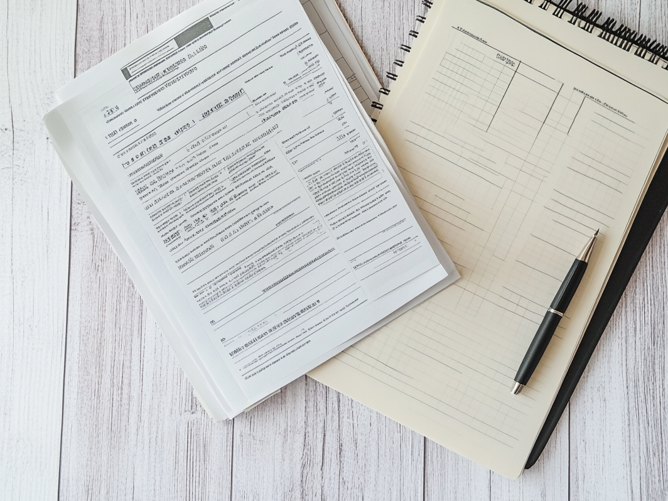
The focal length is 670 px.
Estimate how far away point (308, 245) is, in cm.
50.2
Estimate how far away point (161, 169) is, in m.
0.492
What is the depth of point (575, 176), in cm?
50.8
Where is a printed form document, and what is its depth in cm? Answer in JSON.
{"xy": [247, 193], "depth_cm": 49.7}
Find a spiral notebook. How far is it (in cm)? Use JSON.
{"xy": [519, 200], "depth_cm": 50.9}
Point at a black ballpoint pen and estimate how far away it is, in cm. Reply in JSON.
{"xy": [552, 316], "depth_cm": 49.9}
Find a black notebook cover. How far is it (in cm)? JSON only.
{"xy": [634, 247], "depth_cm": 51.8}
